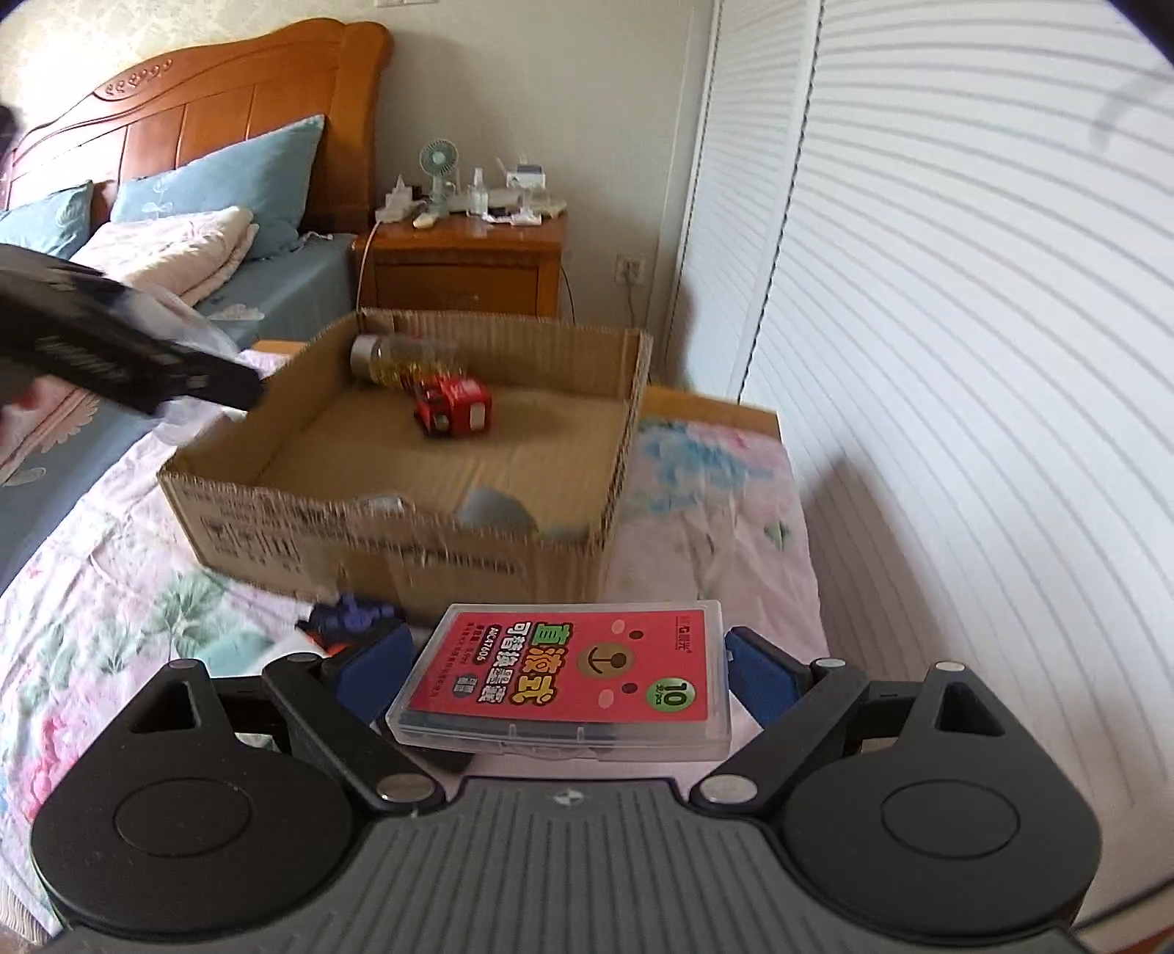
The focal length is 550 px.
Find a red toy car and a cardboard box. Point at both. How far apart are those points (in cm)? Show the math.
Red toy car: pixel (454, 405), depth ≈ 37.3 cm
Cardboard box: pixel (266, 494), depth ≈ 23.6 cm
Gap across the image ≈ 9.2 cm
Depth gap = 37.3 - 23.6 = 13.7 cm
Total distance = √(gap across the image² + depth gap²) = √(9.2² + 13.7²) = 16.5 cm
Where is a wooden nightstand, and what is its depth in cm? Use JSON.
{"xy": [467, 263], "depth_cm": 111.1}
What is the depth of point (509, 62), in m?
1.100
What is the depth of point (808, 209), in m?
0.567
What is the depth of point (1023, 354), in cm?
25.5
